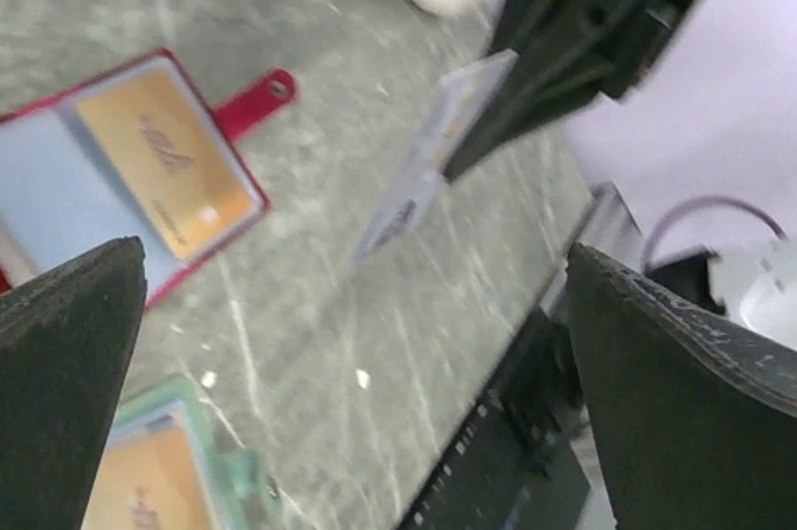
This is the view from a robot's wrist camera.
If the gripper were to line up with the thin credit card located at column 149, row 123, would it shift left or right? left
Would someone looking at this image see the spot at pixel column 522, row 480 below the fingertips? yes
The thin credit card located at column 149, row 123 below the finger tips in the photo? no
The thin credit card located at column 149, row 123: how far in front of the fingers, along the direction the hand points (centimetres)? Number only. 15.7
